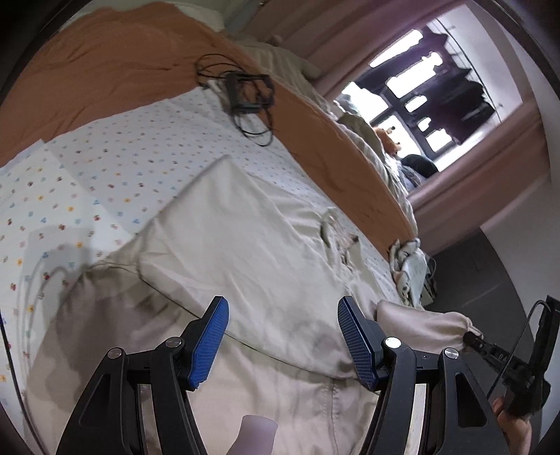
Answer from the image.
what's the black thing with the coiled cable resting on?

It's resting on the bed, at the edge of the brown blanket and the patterned sheet.

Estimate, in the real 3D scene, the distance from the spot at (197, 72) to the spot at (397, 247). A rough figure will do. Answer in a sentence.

My estimate is 93 cm.

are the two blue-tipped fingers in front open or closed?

They're open, with a wide gap between them.

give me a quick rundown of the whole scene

A light beige garment is laid out on a bed with a white patterned sheet and a brown blanket. Black and blue gripper fingers are in the foreground, and another black gripper on the right has hold of some of the pale fabric. There's a bright window at the back with dark clothes hanging in front of it.

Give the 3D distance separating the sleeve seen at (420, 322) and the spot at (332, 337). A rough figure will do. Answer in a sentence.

My estimate is 19 cm.

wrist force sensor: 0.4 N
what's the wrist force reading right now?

0.4 N

